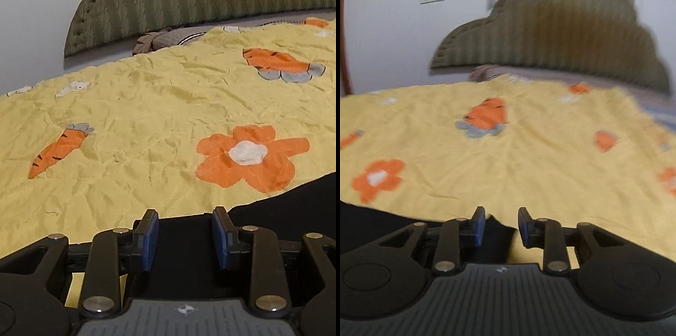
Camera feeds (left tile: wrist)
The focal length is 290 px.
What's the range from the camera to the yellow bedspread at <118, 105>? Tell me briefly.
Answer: Approximately 38.4 centimeters.
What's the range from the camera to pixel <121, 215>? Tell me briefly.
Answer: Approximately 20.6 centimeters.
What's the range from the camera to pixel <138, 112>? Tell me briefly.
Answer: Approximately 35.5 centimeters.
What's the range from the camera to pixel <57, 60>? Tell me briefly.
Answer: Approximately 117.2 centimeters.
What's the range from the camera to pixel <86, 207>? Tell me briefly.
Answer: Approximately 22.1 centimeters.
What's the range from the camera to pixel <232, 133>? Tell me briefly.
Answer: Approximately 27.1 centimeters.
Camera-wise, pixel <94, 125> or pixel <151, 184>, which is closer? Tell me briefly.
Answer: The closer one is pixel <151, 184>.
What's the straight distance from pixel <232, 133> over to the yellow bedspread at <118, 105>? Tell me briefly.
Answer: Roughly 17.8 centimeters in a straight line.
